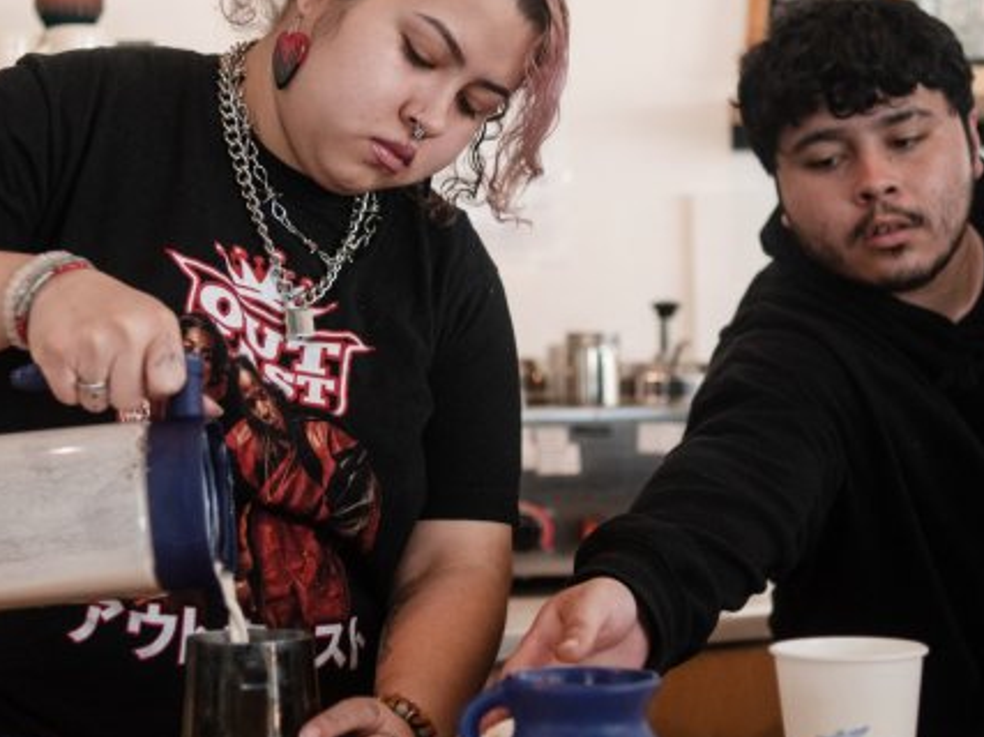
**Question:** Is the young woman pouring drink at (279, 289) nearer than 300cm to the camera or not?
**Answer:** Yes

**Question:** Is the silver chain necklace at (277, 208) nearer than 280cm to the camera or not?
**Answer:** Yes

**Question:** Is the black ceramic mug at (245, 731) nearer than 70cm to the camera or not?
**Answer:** No

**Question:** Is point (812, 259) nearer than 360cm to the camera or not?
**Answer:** Yes

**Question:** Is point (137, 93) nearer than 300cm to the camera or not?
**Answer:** Yes

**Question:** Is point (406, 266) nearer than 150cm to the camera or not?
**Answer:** No

